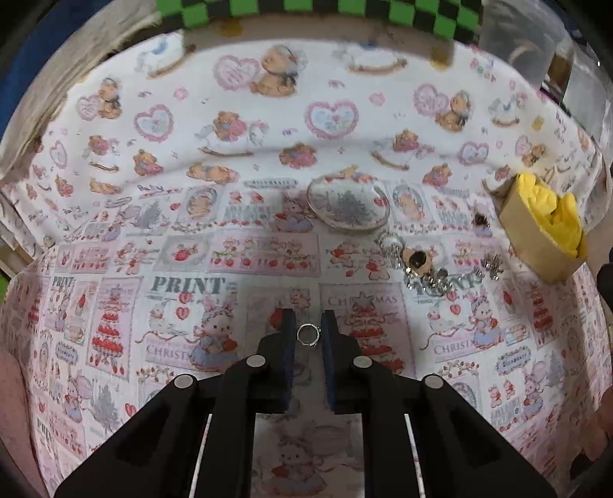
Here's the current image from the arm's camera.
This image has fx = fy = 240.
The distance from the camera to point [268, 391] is 6.4 centimetres.
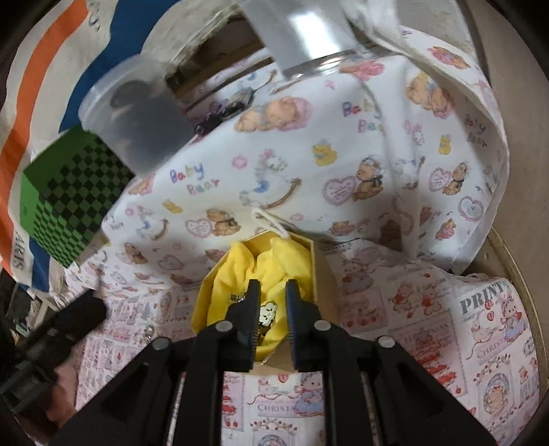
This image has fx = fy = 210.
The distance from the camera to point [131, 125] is 13.3 centimetres.
